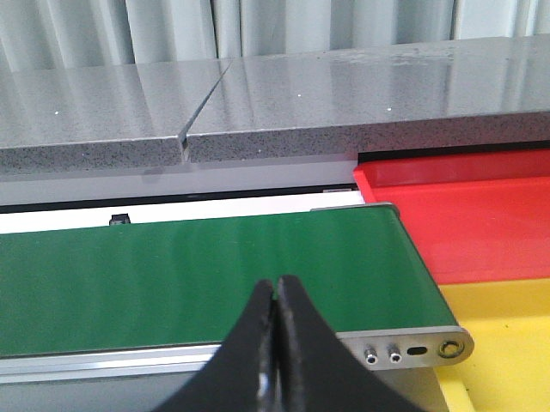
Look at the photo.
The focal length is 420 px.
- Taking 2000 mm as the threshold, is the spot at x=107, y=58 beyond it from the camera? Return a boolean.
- false
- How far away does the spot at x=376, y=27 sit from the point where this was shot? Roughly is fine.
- approximately 1066 mm
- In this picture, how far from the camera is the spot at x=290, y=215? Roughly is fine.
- approximately 379 mm
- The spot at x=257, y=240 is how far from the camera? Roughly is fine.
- approximately 348 mm
